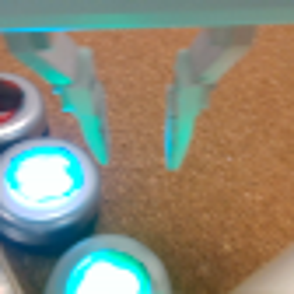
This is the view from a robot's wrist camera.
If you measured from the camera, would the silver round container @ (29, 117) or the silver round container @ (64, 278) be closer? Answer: The silver round container @ (64, 278).
